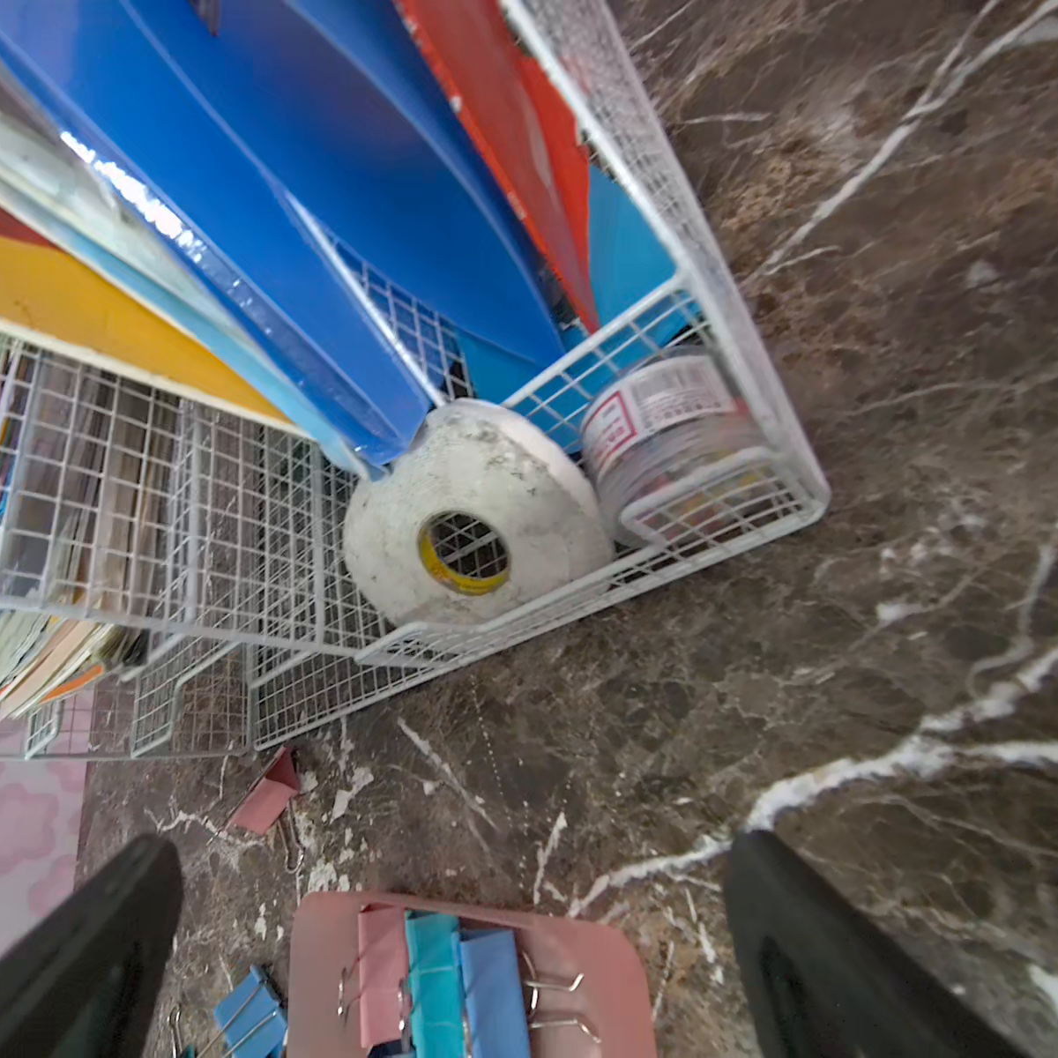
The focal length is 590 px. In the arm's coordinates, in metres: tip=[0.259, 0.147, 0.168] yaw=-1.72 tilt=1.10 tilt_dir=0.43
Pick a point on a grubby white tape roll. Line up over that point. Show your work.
Grubby white tape roll: pixel (477, 497)
Where the gripper would land: (794, 828)
Offset right in the picture: about -0.068 m
Offset up in the picture: about 0.109 m
Picture right, in the arm's axes = (cos(yaw), sin(yaw)) = (cos(-1.72), sin(-1.72)) = (-0.149, -0.989)
Picture up, in the arm's axes = (-sin(yaw), cos(yaw)) = (0.989, -0.149)
Move = offset right * picture right + offset up * picture up = -0.068 * (-0.149, -0.989) + 0.109 * (0.989, -0.149) = (0.118, 0.051) m
Target = tip + move = (0.259, 0.147) + (0.118, 0.051) = (0.377, 0.198) m
Distance to move = sqrt(0.118^2 + 0.051^2) = 0.129 m
Lined up to begin with (within 0.02 m)? 0.129 >= 0.02, so no
